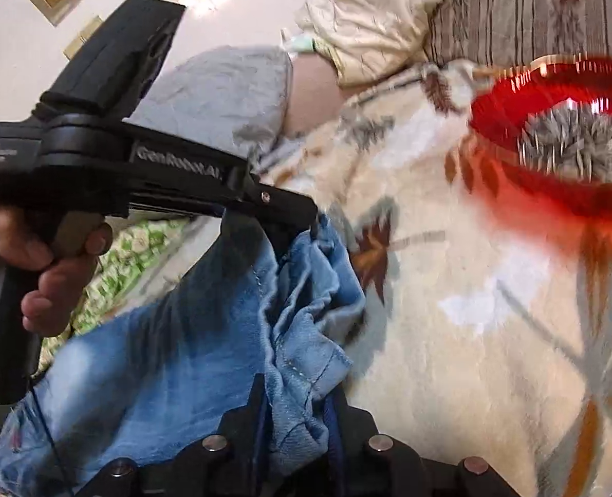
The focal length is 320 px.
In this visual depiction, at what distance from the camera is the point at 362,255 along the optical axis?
213 mm

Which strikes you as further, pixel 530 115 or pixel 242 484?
pixel 530 115

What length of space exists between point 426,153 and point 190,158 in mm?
236

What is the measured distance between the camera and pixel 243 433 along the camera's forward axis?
0.08m

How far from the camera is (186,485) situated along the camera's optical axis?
53 mm

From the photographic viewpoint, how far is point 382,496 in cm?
5.7

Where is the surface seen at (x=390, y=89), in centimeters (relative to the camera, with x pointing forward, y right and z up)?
(51.6, 15.5, 29.8)

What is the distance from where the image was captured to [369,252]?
0.21 meters

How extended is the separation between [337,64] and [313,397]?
67.5 centimetres

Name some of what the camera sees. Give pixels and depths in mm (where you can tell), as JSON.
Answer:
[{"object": "cream pillow", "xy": [375, 19]}, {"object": "cream leaf-patterned blanket", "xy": [468, 348], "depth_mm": 116}]

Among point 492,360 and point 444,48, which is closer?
point 492,360

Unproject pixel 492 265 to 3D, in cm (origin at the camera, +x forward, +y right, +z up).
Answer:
(13.9, 9.3, -0.5)

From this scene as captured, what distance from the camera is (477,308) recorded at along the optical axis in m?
0.13

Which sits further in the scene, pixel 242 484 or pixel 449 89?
pixel 449 89

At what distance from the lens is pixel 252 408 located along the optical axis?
0.09 m

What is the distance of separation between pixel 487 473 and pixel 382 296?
11.9cm

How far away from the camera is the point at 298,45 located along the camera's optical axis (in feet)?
2.07

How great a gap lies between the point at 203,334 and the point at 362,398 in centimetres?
10.8
